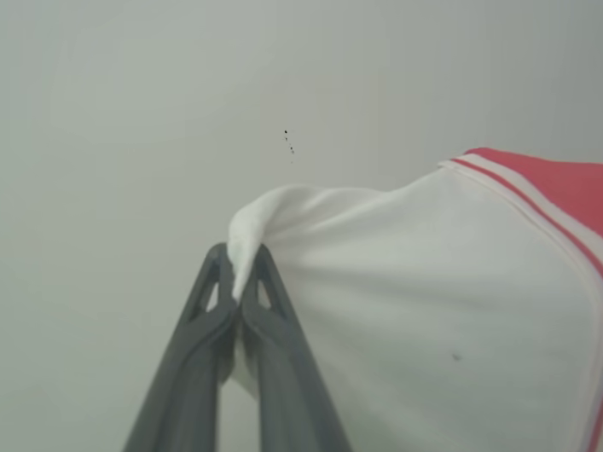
### Estimate, in the real 3D scene, the distance from pixel [92, 164] to pixel [397, 88]. Tell me briefly.
17.8 inches or so.

### Pixel [55, 220] — depth? Tell me briefly.
Estimated at 21.5 inches.

### What's the depth of pixel [397, 88] in this frame? Tell me briefly.
24.8 inches or so.

### Where along the depth axis is pixel [109, 72], counting from the camera? Tell me briefly.
21.7 inches, roughly.

### Estimate, in the real 3D scene, the distance from pixel [109, 72] to pixel [128, 204]. Answer in a sentence.
I'd say 7.3 inches.

